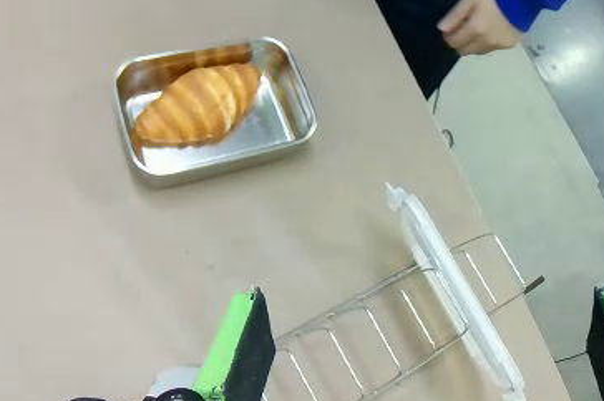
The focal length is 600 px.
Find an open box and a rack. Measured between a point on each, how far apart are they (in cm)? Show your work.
Open box: pixel (282, 128), depth: about 63.6 cm
Rack: pixel (390, 343), depth: about 56.3 cm
Gap in the image plane: about 24.0 cm
Depth gap = 63.6 - 56.3 = 7.3 cm
Distance = sqrt(gap in the image plane^2 + depth gap^2) = sqrt(24.0^2 + 7.3^2) = 25.1 cm
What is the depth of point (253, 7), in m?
0.698
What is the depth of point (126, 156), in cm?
55.8
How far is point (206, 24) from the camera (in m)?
0.662
